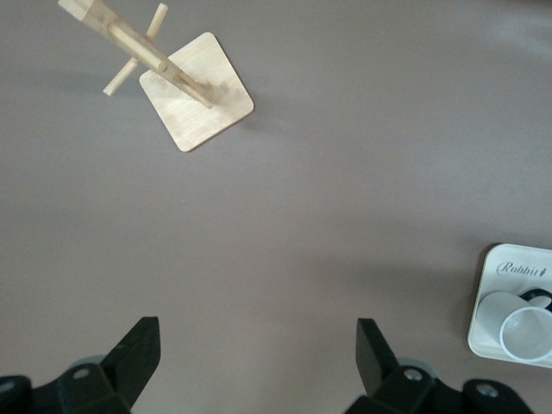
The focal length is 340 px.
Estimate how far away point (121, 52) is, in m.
0.617
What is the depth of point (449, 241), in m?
0.620
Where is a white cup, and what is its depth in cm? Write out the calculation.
Location: (520, 325)
Edge pixels: (514, 294), (514, 358)
Apparent size = 358 - 294 = 64 px
Actual size ≈ 10.7 cm
Distance = focal length * actual size / apparent size = 340 * 10.7 / 64 = 56.8 cm
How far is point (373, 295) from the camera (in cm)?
63.9
